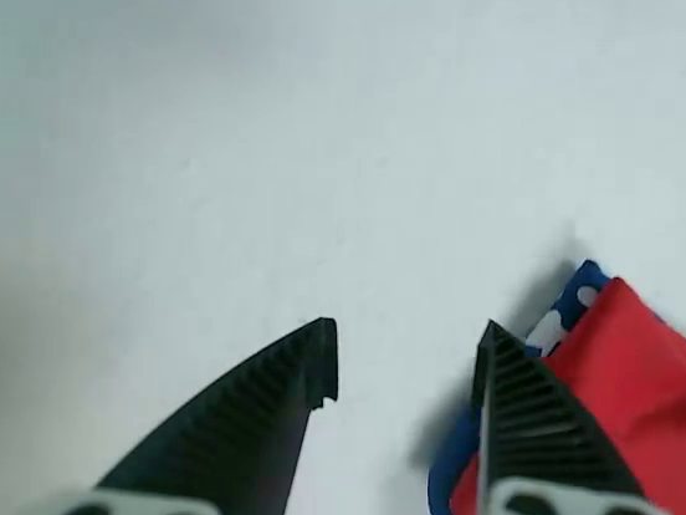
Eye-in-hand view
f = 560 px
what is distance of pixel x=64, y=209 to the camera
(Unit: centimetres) 25.8 centimetres
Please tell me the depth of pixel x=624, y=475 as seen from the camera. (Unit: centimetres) 8.2 centimetres
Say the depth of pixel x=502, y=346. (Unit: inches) 4.6 inches
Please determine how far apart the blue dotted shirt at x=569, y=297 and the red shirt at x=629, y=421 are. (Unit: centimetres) 6.4 centimetres
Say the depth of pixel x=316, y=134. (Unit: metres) 0.269 metres
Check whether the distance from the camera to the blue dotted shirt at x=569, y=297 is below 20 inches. Yes
